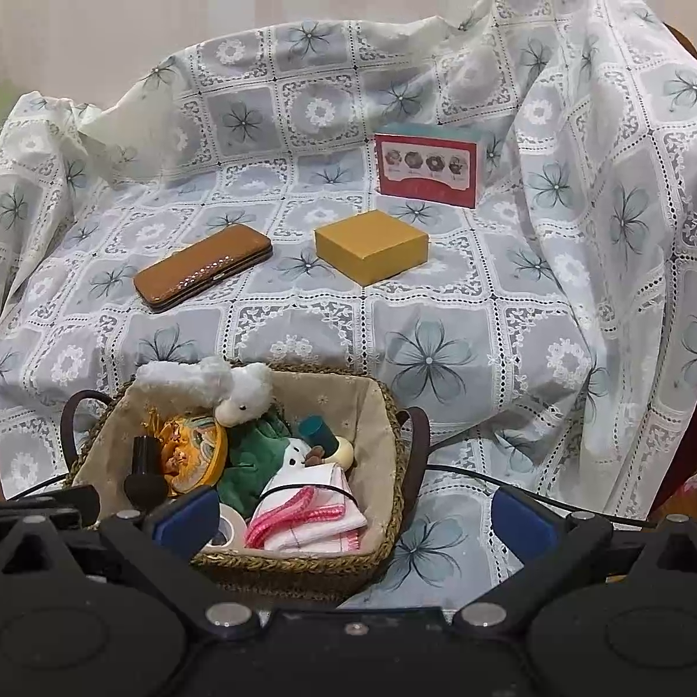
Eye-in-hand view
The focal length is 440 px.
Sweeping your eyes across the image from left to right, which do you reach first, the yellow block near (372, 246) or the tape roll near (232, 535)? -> the tape roll
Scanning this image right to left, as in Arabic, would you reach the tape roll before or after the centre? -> after
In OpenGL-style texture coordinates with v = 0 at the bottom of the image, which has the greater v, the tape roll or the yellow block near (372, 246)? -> the yellow block
